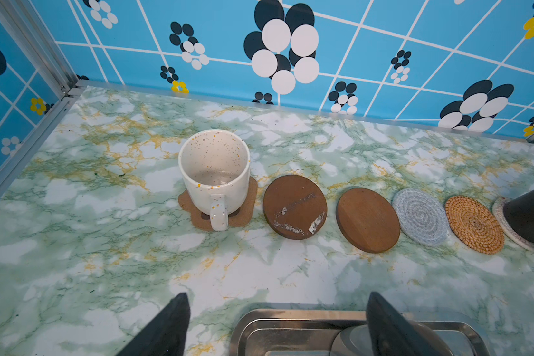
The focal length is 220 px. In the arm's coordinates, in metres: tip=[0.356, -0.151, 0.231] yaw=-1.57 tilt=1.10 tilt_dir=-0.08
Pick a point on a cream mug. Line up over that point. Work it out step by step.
Cream mug: pixel (215, 155)
Spot straight below the gripper: (248, 331)
Offset right in the picture ≈ -0.068 m
Offset up in the picture ≈ 0.212 m
Picture right, in the arm's axes = (cos(yaw), sin(yaw)) = (cos(-1.57), sin(-1.57)) = (0.001, -1.000)
Picture up, in the arm's axes = (-sin(yaw), cos(yaw)) = (1.000, 0.001)
Move = offset right × picture right + offset up × picture up = -0.068 × (0.001, -1.000) + 0.212 × (1.000, 0.001) = (0.212, 0.068) m
Goal = tip + move = (0.356, -0.151) + (0.212, 0.068) = (0.568, -0.083) m
Distance to move = √(0.212² + 0.068²) = 0.223 m
Already lined up (within 0.02 m)? 0.223 ≥ 0.02, so no
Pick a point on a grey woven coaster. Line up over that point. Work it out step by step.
Grey woven coaster: pixel (421, 212)
Spot straight below the gripper: (248, 331)
Offset right in the picture ≈ 0.301 m
Offset up in the picture ≈ 0.169 m
Picture right, in the arm's axes = (cos(yaw), sin(yaw)) = (cos(-1.57), sin(-1.57)) = (0.001, -1.000)
Picture up, in the arm's axes = (-sin(yaw), cos(yaw)) = (1.000, 0.001)
Move = offset right × picture right + offset up × picture up = 0.301 × (0.001, -1.000) + 0.169 × (1.000, 0.001) = (0.169, -0.301) m
Goal = tip + move = (0.356, -0.151) + (0.169, -0.301) = (0.525, -0.452) m
Distance to move = √(0.169² + (-0.301)²) = 0.345 m
Already lined up (within 0.02 m)? 0.345 ≥ 0.02, so no
